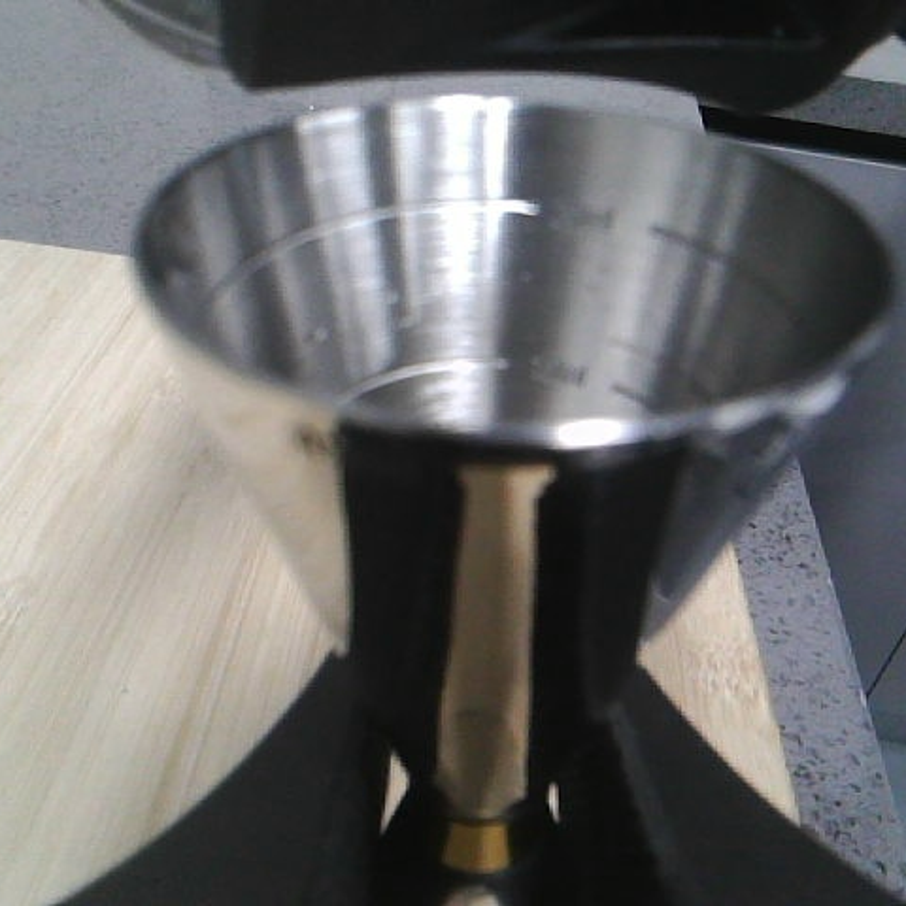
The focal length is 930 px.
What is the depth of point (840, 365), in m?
0.07
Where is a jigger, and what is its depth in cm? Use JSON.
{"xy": [506, 348], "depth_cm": 11.2}
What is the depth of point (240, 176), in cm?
8.8
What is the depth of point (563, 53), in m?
0.10
